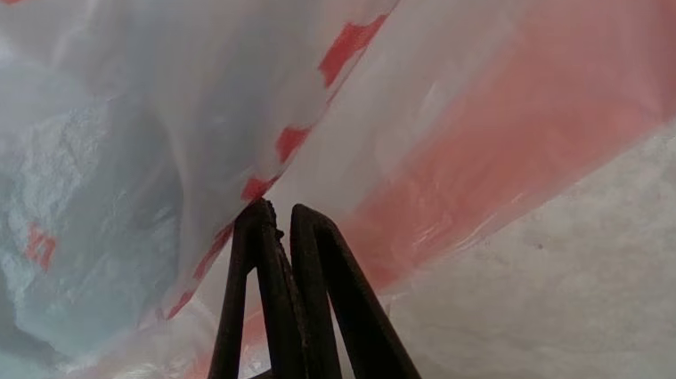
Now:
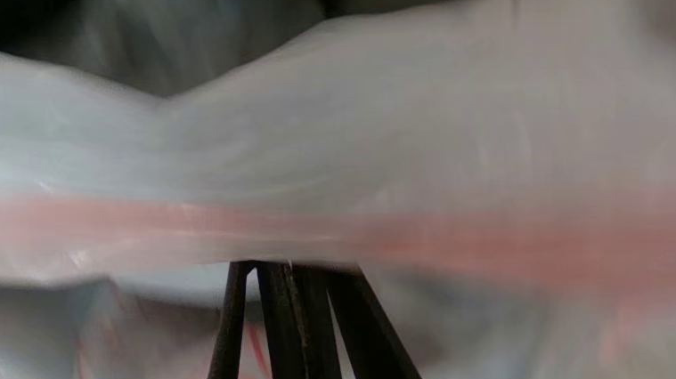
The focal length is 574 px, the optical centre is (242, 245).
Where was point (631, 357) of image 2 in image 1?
[544, 246]
